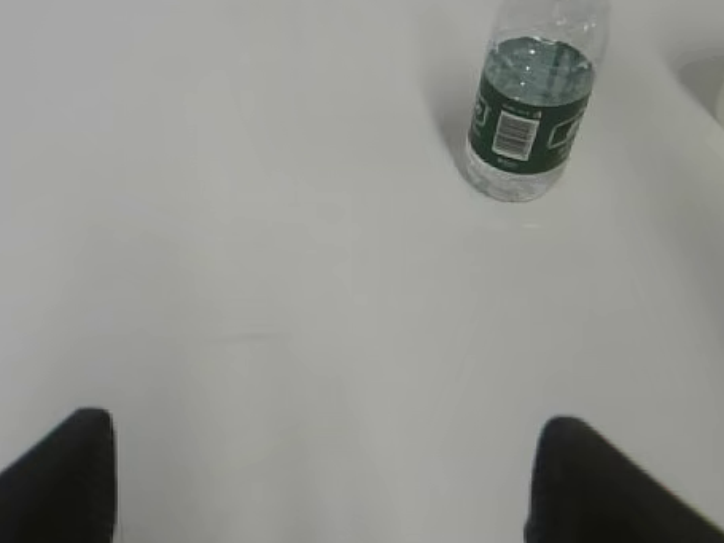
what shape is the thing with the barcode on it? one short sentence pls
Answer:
It's roughly a cylinder.
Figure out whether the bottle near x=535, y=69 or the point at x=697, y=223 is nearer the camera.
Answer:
the bottle near x=535, y=69
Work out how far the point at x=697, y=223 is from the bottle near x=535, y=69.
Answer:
5.6 inches
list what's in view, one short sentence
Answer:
A clear bottle with a dark green label on a pale surface, two dark gripper fingers, and part of something at the right edge.
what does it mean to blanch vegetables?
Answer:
boil briefly, then chill in ice water
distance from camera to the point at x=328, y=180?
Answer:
18.7 inches
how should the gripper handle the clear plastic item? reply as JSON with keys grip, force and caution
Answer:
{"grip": "around the sides", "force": "gentle", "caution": "thin plastic can dent, so don't squeeze hard and keep it upright"}
